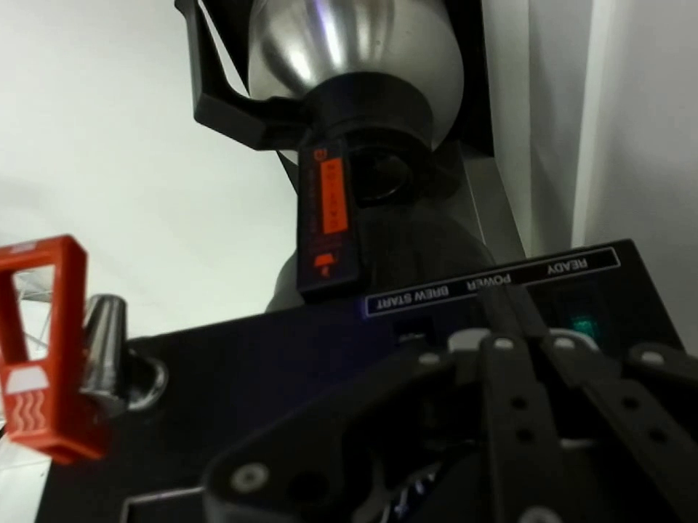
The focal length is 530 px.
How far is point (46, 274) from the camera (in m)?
0.688
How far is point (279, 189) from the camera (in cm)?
62.0
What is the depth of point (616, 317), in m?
0.174
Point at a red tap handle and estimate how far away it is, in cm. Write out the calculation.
Location: (55, 418)
Edge pixels: (28, 242), (64, 463)
Span in the image = √((64 - 28)² + (463 - 242)²) = 224 px
Actual span ≈ 6.6 cm
Depth = focal length × actual span / span in the image = 530 × 6.6 / 224 = 15.6 cm
